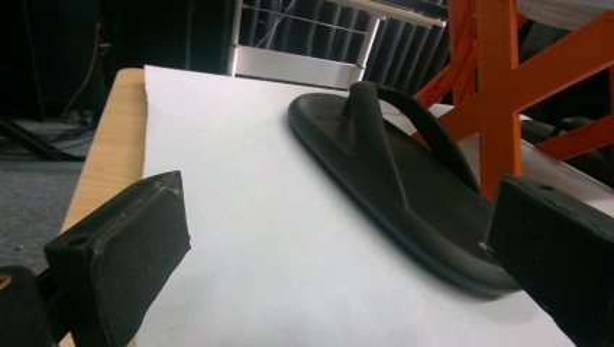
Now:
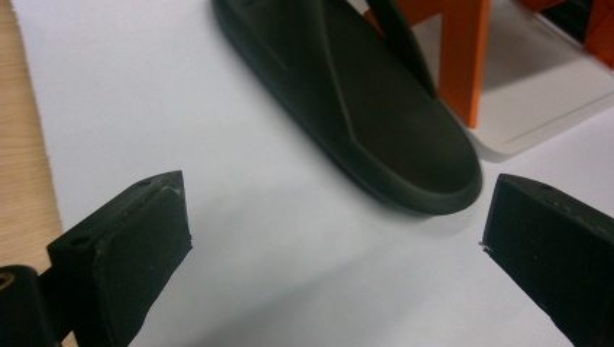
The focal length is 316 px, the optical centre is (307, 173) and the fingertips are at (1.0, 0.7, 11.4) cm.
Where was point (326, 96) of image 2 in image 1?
[382, 171]
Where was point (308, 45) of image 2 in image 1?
[368, 135]
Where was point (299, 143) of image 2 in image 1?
[353, 216]
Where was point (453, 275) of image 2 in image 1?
out of view
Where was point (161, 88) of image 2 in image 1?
[239, 160]
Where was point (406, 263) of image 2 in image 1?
[468, 340]
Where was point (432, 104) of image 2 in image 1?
[478, 199]
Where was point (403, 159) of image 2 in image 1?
[455, 231]
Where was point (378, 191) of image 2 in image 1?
[427, 253]
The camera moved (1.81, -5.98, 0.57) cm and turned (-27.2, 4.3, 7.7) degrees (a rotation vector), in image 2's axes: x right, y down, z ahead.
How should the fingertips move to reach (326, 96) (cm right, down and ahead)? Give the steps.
Match in image 1: (382, 171)
Lens distortion: small
Without the rotation = (382, 171) rotated by (27.2, -4.3, -7.7) degrees = (353, 0)
Parallax in y = 0 − 96 = -96 px
Pixels from centre = 0 − 173 = -173 px
Depth = (focal length × move down − pixels from centre × move ahead) / parallax = (316 × (-5.98) − (-173) × 0.57) / (-96) = (-1889.68 − (-98.61)) / (-96) = -1791.07 / (-96) = 18.7 cm
Right of the camera = (x − centre x) × depth / focal length = (326 − 307) × 18.7 / 316 = 1.1 cm
Down from the camera = (y − centre y) × depth / focal length = (96 − 173) × 18.7 / 316 = -4.6 cm
Offset = (right, down, depth) − fingertips = (1.1, -4.6, 18.7) − (1.0, 0.7, 11.4) = (0.1, -5.3, 7.3) cm
Would the fingertips close on that exact spot? no
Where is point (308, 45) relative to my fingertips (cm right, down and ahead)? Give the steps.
Match in image 1: (368, 135)
Lens distortion: small
Without the rotation = (368, 135) rotated by (27.2, -4.3, -7.7) degrees = (335, -47)
Parallax in y = -47 − 45 = -92 px
Pixels from centre = -47 − 173 = -220 px
Depth = (focal length × move down − pixels from centre × move ahead) / parallax = (316 × (-5.98) − (-220) × 0.57) / (-92) = (-1889.68 − (-125.4)) / (-92) = -1764.28 / (-92) = 19.2 cm
Right of the camera = (x − centre x) × depth / focal length = (308 − 307) × 19.2 / 316 = 0.1 cm
Down from the camera = (y − centre y) × depth / focal length = (45 − 173) × 19.2 / 316 = -7.8 cm
Offset = (right, down, depth) − fingertips = (0.1, -7.8, 19.2) − (1.0, 0.7, 11.4) = (-0.9, -8.5, 7.8) cm
Would the fingertips close on that exact spot? no
